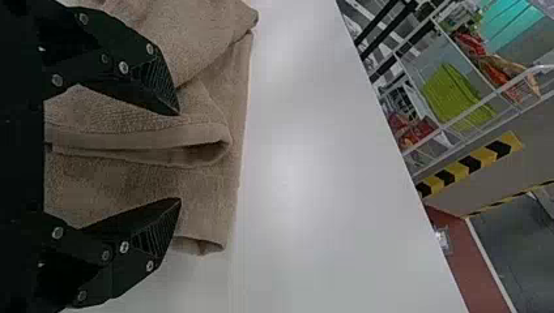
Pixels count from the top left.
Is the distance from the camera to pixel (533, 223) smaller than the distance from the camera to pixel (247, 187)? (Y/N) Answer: N
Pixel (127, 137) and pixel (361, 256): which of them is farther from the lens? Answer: pixel (361, 256)
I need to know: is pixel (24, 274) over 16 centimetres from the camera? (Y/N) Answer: N
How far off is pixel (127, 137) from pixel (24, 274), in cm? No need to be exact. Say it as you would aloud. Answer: fourteen centimetres
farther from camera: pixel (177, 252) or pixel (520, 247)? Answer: pixel (520, 247)
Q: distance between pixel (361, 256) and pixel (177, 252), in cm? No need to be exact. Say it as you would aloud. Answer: twenty centimetres
